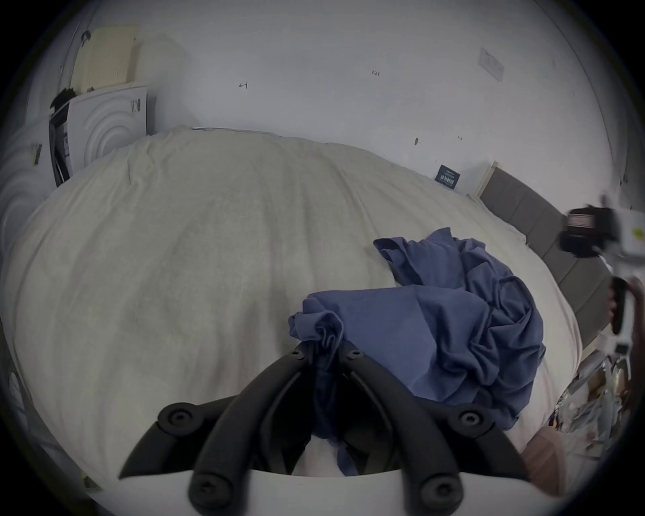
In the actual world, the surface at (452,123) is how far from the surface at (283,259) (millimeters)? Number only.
1248
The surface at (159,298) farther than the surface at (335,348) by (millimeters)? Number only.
28
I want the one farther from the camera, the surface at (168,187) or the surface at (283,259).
surface at (168,187)
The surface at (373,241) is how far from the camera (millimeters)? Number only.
263
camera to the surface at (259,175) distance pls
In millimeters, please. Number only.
332
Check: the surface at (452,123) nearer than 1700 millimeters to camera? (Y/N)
Y
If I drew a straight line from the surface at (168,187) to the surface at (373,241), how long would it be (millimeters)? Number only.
351
